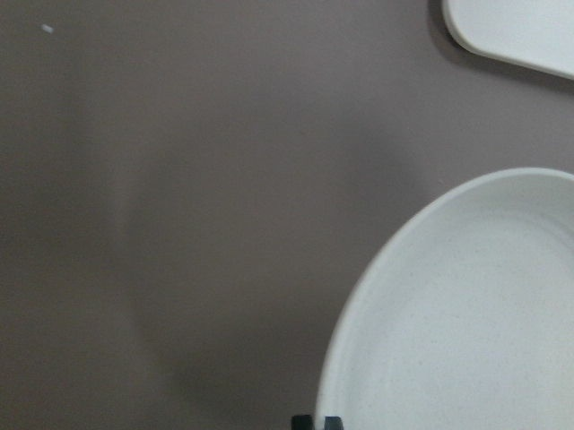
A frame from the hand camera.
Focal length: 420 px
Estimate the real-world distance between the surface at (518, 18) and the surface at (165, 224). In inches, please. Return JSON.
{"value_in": 12.4}
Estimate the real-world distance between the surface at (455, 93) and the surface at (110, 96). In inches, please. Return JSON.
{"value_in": 9.3}
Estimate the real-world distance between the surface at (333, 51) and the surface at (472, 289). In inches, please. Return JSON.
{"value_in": 7.0}
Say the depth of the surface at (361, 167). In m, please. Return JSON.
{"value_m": 0.280}
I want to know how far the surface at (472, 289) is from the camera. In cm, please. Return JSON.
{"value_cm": 18.2}
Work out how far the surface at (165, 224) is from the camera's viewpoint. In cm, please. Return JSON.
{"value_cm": 23.7}
